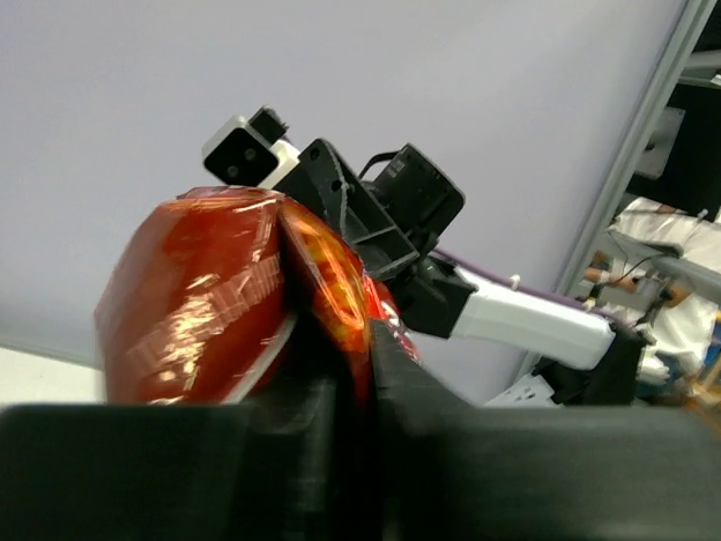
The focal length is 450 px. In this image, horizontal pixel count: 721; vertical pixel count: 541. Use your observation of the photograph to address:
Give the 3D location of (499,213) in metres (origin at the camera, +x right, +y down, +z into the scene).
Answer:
(0.229, -0.094, 0.738)

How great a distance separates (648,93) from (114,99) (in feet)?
2.59

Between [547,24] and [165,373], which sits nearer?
[165,373]

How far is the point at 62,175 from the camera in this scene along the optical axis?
72.6 cm

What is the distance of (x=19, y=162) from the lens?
2.361ft

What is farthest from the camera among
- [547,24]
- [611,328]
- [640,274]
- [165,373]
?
[640,274]

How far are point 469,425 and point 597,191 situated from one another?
31.45 inches

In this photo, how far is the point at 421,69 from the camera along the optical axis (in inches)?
26.03

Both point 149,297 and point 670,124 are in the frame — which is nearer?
point 149,297

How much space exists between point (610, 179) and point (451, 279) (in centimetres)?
46.0

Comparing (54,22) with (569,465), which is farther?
(54,22)

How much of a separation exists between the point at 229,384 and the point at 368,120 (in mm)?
646

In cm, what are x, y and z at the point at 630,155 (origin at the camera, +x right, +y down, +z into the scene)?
(41.2, -17.6, 67.7)

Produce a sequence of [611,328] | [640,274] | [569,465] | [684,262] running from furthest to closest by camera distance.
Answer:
[640,274], [684,262], [611,328], [569,465]

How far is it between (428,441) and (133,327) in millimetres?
76

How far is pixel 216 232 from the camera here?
103mm

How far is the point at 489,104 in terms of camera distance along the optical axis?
67.7cm

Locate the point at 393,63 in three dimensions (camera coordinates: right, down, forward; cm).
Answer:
(4.9, -30.4, 65.8)

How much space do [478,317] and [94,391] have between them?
2.098 feet

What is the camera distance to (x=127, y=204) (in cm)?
74.1

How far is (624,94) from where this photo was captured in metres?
0.67

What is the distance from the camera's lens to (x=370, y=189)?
0.37 m

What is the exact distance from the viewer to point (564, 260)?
768mm
